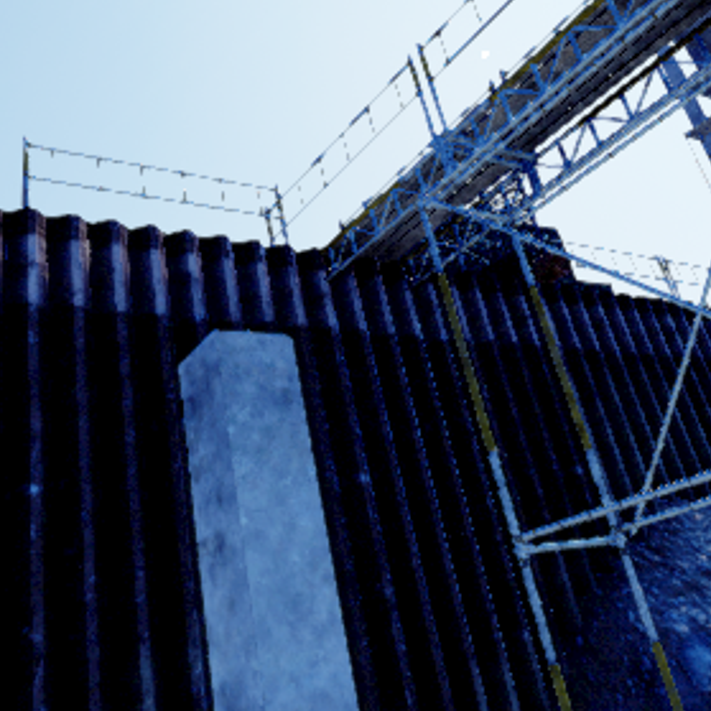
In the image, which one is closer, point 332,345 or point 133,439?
point 133,439

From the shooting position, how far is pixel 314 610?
5.14 meters

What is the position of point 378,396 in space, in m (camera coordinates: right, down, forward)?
(0.27, 0.47, 11.08)

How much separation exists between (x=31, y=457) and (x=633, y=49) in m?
7.62

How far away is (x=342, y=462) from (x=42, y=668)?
4189 mm

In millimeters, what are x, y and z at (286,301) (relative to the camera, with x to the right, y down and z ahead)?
(-947, -770, 10892)

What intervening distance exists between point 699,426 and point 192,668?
10.3 meters

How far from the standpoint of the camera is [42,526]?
26.1 ft

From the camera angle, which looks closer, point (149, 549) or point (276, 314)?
point (149, 549)

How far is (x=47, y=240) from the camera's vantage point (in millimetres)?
9247

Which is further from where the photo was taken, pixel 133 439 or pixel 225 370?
pixel 133 439

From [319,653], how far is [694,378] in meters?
12.5

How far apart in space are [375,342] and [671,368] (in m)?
6.64

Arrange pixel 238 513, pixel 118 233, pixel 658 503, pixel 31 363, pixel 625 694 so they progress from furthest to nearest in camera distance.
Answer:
pixel 658 503 > pixel 625 694 > pixel 118 233 > pixel 31 363 > pixel 238 513

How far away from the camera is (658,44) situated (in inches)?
343

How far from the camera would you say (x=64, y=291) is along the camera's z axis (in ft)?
29.7

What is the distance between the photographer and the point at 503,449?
39.5ft

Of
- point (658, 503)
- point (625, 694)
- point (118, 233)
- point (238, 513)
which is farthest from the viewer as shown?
point (658, 503)

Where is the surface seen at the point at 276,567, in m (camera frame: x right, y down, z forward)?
(-0.49, 1.22, 5.10)

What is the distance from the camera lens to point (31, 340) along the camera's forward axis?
856 centimetres

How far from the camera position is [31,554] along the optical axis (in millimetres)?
7820

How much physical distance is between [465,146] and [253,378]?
543 centimetres

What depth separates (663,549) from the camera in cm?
1277
